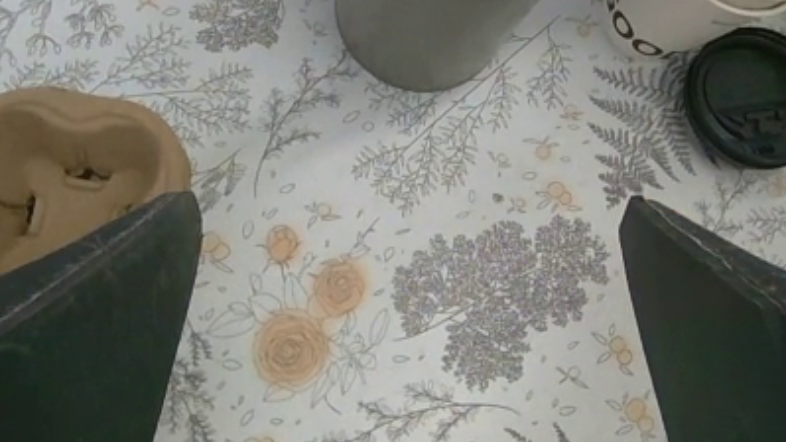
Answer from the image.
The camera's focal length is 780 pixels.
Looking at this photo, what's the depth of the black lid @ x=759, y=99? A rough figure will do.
Around 49 centimetres.
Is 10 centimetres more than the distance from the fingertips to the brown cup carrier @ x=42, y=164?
No.
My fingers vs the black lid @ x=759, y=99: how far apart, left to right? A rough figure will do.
22 centimetres right.
